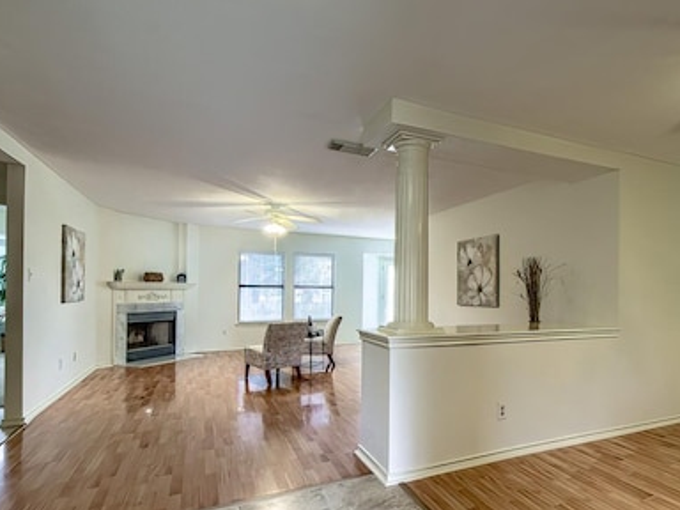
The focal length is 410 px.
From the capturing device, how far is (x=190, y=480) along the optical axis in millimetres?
3012

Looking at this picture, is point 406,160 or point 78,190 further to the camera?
point 78,190

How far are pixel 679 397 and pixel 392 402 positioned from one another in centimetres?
307

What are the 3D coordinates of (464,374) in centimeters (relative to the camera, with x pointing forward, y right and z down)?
(288, 94, 89)

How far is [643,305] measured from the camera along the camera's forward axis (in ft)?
10.9

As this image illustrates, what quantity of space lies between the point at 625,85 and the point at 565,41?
26.4 inches

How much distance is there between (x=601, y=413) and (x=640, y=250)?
153 centimetres

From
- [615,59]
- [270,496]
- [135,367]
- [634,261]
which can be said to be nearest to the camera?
[615,59]

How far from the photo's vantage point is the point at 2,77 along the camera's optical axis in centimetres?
305

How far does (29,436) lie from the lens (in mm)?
4160

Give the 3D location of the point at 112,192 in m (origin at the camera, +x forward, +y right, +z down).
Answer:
(6.25, -2.83, -0.79)

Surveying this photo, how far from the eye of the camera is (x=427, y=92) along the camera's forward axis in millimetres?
2626

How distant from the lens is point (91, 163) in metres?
4.91

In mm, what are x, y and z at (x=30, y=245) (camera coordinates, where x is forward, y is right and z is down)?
(4673, -2805, -61)

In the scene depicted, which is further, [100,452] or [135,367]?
[135,367]

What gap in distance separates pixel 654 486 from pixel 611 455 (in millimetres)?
517

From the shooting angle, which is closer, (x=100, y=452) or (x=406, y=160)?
(x=406, y=160)

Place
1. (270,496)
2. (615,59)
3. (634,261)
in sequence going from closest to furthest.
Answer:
(615,59) → (270,496) → (634,261)

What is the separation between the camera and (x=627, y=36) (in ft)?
5.93

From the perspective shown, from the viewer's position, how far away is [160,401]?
206 inches

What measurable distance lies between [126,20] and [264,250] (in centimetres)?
691

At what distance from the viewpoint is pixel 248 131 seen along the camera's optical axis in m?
3.62

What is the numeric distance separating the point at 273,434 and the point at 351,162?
2632 mm
